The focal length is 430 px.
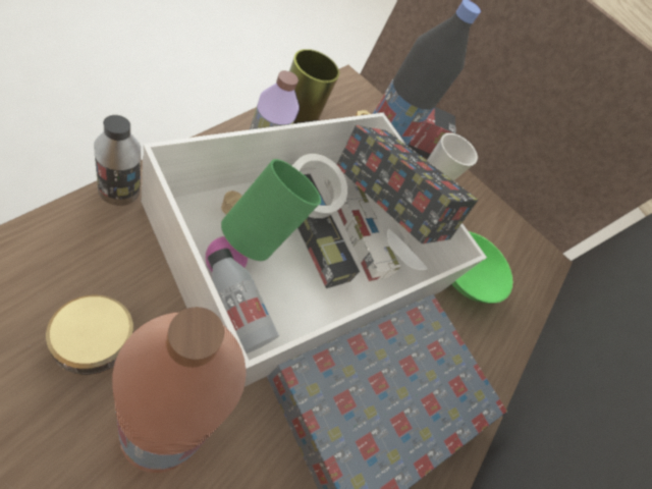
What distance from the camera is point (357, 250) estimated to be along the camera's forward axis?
27.58 inches

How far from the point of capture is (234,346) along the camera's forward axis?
300mm

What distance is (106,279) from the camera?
54.0 cm

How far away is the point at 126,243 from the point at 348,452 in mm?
388

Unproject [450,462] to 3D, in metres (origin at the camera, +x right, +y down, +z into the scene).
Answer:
(0.170, 0.296, 0.582)

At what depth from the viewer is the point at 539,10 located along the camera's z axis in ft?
2.68

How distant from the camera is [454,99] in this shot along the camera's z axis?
1007 mm

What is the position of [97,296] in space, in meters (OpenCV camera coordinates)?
(-0.263, 0.060, 0.491)

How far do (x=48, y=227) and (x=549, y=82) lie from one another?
0.93 m

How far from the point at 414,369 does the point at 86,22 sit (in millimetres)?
1875

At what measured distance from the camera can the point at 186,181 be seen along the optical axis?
24.30 inches

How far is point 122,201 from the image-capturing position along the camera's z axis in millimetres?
592

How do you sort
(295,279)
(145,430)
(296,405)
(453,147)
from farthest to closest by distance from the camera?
(453,147)
(295,279)
(296,405)
(145,430)

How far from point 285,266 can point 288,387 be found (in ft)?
0.65

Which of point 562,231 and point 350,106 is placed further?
point 562,231

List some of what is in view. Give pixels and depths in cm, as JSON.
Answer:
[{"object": "box", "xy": [432, 131], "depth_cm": 85.6}, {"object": "bottle", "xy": [175, 386], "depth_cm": 25.0}]

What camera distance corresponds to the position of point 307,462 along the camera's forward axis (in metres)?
0.51

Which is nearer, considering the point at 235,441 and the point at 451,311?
the point at 235,441
